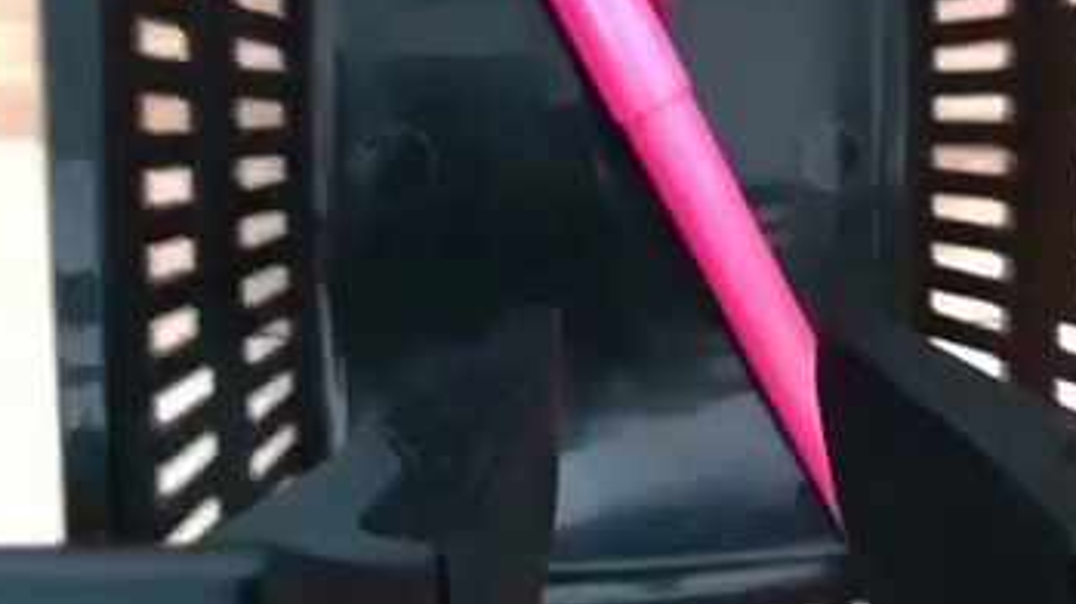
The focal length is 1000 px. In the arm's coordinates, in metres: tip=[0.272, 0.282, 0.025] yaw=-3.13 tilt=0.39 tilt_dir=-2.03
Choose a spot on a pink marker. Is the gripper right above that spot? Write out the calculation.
Pink marker: at (615, 50)
Spot straight below the gripper: (633, 314)
Offset right in the image ≈ -0.005 m
Offset up in the image ≈ 0.036 m
Image right, in the arm's axes = (cos(yaw), sin(yaw)) = (cos(-3.13), sin(-3.13)) = (-1.000, -0.012)
Image up, in the arm's axes = (-sin(yaw), cos(yaw)) = (0.012, -1.000)
Move = offset right * image right + offset up * image up = -0.005 * (-1.000, -0.012) + 0.036 * (0.012, -1.000) = (0.005, -0.036) m
Target = tip + move = (0.272, 0.282) + (0.005, -0.036) = (0.277, 0.246) m
Distance to move = sqrt(0.005^2 + (-0.036)^2) = 0.036 m
Lined up (within 0.02 m)? 0.036 >= 0.02, so no
